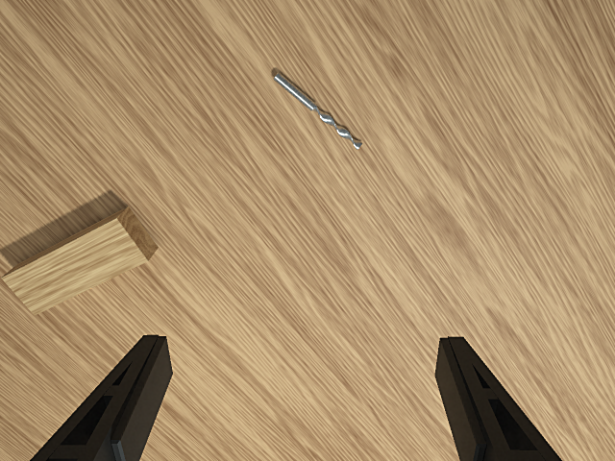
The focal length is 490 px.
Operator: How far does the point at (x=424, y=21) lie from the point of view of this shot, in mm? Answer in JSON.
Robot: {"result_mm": 294}
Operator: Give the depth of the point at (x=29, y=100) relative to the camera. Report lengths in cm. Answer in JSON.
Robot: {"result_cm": 32.9}
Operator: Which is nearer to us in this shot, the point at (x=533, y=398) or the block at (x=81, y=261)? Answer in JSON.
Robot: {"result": "block at (x=81, y=261)"}
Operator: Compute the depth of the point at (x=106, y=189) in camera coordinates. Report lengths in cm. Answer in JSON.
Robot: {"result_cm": 35.4}
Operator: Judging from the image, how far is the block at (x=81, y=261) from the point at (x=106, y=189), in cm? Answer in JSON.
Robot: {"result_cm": 5.6}
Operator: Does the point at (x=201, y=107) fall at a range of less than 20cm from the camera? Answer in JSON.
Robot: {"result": false}
